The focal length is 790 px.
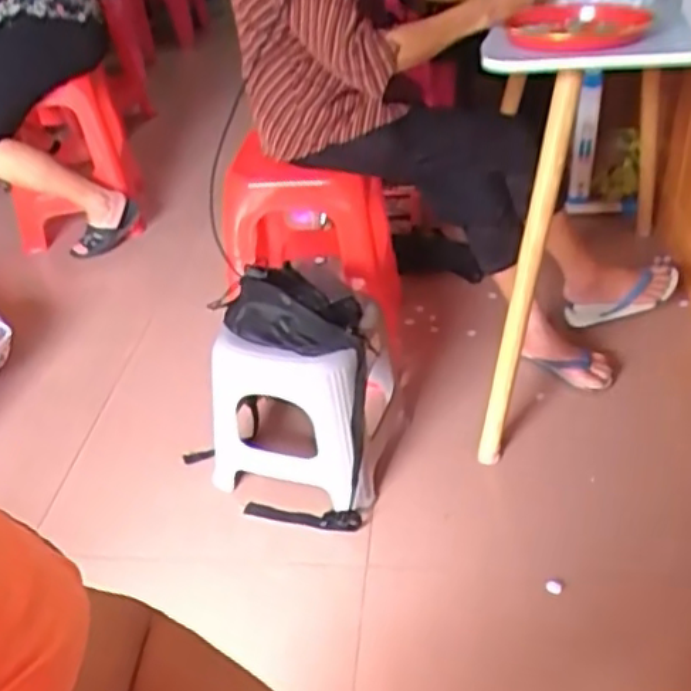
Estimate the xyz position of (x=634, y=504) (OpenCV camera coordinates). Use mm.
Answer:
(524, 288, 1440)

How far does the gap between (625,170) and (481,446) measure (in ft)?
3.912

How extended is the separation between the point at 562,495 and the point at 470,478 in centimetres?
17.0

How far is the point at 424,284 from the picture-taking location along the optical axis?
2.105m

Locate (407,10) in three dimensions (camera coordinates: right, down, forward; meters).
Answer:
(0.118, -0.634, 1.514)

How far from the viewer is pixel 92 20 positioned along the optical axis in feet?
6.260

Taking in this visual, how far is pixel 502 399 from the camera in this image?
4.895ft

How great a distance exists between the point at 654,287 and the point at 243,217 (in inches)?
35.00

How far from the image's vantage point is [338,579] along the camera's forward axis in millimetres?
1342

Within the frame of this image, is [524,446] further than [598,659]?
Yes

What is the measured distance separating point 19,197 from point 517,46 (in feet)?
5.092

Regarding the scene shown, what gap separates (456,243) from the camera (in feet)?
6.404

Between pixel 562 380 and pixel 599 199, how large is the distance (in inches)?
30.33

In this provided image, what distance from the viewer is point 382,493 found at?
4.927 feet

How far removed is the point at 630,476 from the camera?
1483 mm

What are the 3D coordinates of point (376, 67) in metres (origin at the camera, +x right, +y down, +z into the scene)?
(0.049, -0.441, 1.266)

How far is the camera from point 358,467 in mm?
1392

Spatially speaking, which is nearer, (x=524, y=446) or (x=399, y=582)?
(x=399, y=582)

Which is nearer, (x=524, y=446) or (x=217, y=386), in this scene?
(x=217, y=386)

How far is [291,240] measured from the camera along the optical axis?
1950 millimetres

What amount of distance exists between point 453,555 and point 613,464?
13.90 inches
